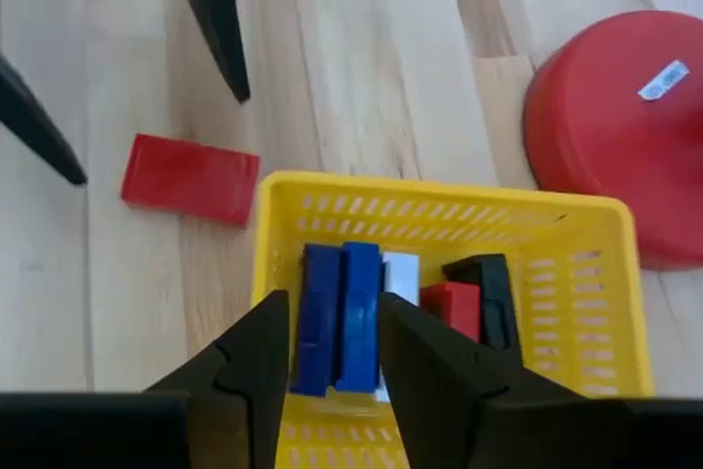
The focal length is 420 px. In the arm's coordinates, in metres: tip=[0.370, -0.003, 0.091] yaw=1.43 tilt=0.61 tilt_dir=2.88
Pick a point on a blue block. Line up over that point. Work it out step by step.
Blue block: pixel (322, 255)
Going straight down, the gripper lands at: (307, 323)
Gap right in the image ≈ 0.006 m
Gap up in the image ≈ 0.028 m
Image right, in the arm's axes = (cos(yaw), sin(yaw)) = (cos(1.43), sin(1.43)) = (0.140, 0.990)
Image up, in the arm's axes = (-sin(yaw), cos(yaw)) = (-0.990, 0.140)
Move = gap right × image right + gap up × image up = 0.006 × (0.140, 0.990) + 0.028 × (-0.990, 0.140) = (-0.027, 0.010) m
New position = tip + move = (0.370, -0.003) + (-0.027, 0.010) = (0.343, 0.007) m
Distance to move = √((-0.027)² + 0.010²) = 0.029 m
Lined up before moving (within 0.02 m)? 0.029 ≥ 0.02, so no
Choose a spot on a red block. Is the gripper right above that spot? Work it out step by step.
Red block: pixel (188, 177)
Going straight down, the gripper lands at: (307, 323)
Gap right in the image ≈ -0.056 m
Gap up in the image ≈ 0.069 m
Image right, in the arm's axes = (cos(yaw), sin(yaw)) = (cos(1.43), sin(1.43)) = (0.140, 0.990)
Image up, in the arm's axes = (-sin(yaw), cos(yaw)) = (-0.990, 0.140)
Move = gap right × image right + gap up × image up = -0.056 × (0.140, 0.990) + 0.069 × (-0.990, 0.140) = (-0.076, -0.046) m
New position = tip + move = (0.370, -0.003) + (-0.076, -0.046) = (0.294, -0.049) m
Distance to move = √((-0.076)² + (-0.046)²) = 0.089 m
Lined up (within 0.02 m)? 0.089 ≥ 0.02, so no
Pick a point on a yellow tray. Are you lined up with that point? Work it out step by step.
Yellow tray: pixel (561, 235)
Going straight down, the gripper lands at: (307, 323)
Gap right in the image ≈ 0.118 m
Gap up in the image ≈ 0.041 m
Image right, in the arm's axes = (cos(yaw), sin(yaw)) = (cos(1.43), sin(1.43)) = (0.140, 0.990)
Image up, in the arm's axes = (-sin(yaw), cos(yaw)) = (-0.990, 0.140)
Move = gap right × image right + gap up × image up = 0.118 × (0.140, 0.990) + 0.041 × (-0.990, 0.140) = (-0.024, 0.123) m
New position = tip + move = (0.370, -0.003) + (-0.024, 0.123) = (0.346, 0.120) m
Distance to move = √((-0.024)² + 0.123²) = 0.125 m
Lined up (within 0.02 m)? 0.125 ≥ 0.02, so no
